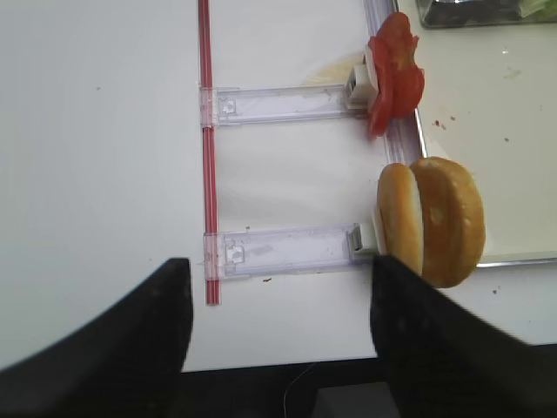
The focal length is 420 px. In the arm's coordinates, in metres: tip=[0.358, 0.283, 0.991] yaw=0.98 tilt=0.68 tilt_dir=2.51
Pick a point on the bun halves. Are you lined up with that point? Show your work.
Bun halves: at (431, 222)
Going straight down, the gripper lands at: (269, 308)
Error right in the image ≈ 0.114 m
Error up in the image ≈ 0.057 m
Image right, in the arm's axes = (cos(yaw), sin(yaw)) = (cos(0.98), sin(0.98)) = (0.557, 0.830)
Image up, in the arm's axes = (-sin(yaw), cos(yaw)) = (-0.830, 0.557)
Move = error right × image right + error up × image up = 0.114 × (0.557, 0.830) + 0.057 × (-0.830, 0.557) = (0.016, 0.126) m
Target = tip + move = (0.358, 0.283) + (0.016, 0.126) = (0.374, 0.409) m
Length of the move = √(0.016² + 0.126²) = 0.127 m
Lined up (within 0.02 m)? 0.127 ≥ 0.02, so no
